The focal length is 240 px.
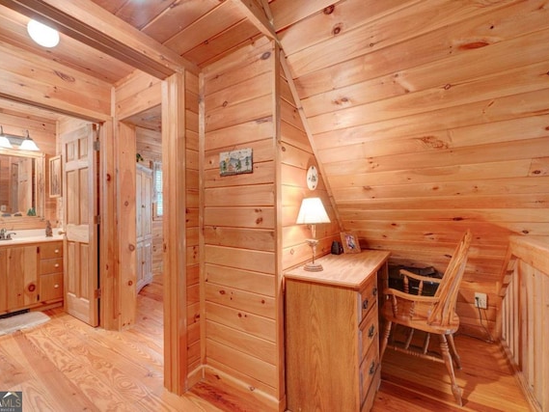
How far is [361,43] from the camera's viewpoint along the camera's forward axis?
1308mm

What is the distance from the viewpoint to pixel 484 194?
1690mm

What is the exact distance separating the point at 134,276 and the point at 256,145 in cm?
199

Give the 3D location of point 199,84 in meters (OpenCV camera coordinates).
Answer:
(-0.55, -0.89, 1.77)

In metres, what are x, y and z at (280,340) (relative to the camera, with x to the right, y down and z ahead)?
(0.03, 0.80, 1.45)

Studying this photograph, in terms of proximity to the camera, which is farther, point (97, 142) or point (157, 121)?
point (157, 121)

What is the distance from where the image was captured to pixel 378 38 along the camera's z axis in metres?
1.27

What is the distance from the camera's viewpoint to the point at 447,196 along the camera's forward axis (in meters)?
1.79

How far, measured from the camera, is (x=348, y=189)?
2060mm

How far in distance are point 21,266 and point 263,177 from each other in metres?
3.10

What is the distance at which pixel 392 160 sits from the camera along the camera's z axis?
68.4 inches

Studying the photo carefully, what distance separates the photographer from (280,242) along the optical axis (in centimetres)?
145

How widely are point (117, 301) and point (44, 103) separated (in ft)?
6.22

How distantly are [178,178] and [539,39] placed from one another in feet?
6.47

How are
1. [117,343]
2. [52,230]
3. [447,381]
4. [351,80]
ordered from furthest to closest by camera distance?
[52,230] > [117,343] > [447,381] > [351,80]

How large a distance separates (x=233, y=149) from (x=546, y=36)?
1.59 meters

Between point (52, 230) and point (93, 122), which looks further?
point (52, 230)

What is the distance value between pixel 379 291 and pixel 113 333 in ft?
8.52

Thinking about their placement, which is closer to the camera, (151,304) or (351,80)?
(351,80)

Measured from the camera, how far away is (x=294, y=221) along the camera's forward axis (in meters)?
1.61

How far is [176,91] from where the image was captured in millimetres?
1611

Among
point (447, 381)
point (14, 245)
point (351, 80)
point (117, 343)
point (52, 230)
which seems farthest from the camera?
point (52, 230)

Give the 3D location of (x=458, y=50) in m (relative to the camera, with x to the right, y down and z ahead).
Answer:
(0.90, -0.76, 1.21)
